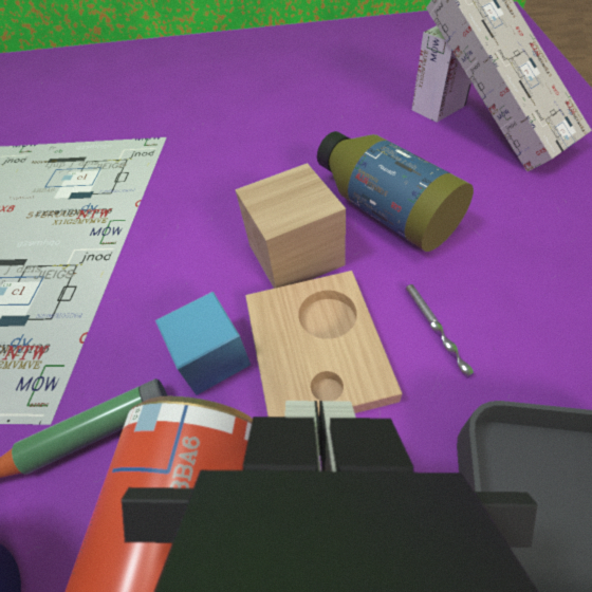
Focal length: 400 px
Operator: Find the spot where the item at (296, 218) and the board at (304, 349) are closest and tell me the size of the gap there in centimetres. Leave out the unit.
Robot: 0.4
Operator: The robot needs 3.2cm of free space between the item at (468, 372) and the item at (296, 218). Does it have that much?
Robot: yes
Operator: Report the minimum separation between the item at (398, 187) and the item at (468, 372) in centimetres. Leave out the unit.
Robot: 2.7
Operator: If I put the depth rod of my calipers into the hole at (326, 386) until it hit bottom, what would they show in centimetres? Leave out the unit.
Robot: 1.0
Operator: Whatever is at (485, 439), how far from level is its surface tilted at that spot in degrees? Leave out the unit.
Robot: 0
